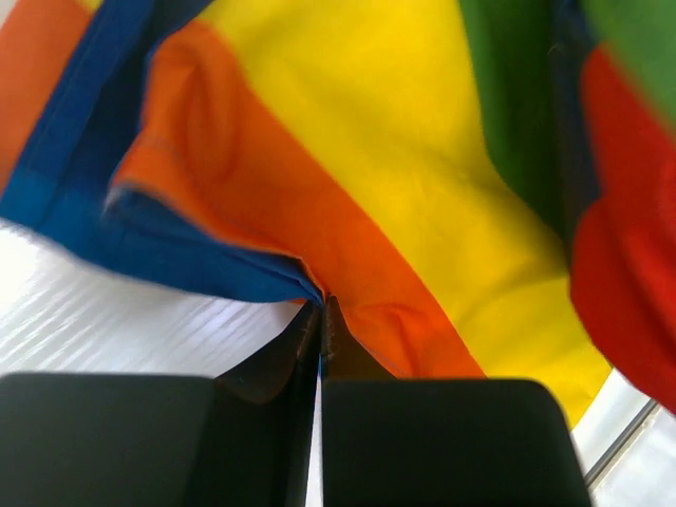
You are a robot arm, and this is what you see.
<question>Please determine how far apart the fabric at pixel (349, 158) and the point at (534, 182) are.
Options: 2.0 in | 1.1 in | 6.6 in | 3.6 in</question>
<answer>3.6 in</answer>
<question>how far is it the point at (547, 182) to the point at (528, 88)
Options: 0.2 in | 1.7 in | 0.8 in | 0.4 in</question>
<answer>1.7 in</answer>
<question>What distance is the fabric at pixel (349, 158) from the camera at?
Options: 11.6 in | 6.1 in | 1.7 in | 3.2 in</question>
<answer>6.1 in</answer>
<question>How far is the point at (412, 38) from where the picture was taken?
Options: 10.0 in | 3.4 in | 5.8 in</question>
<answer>5.8 in</answer>
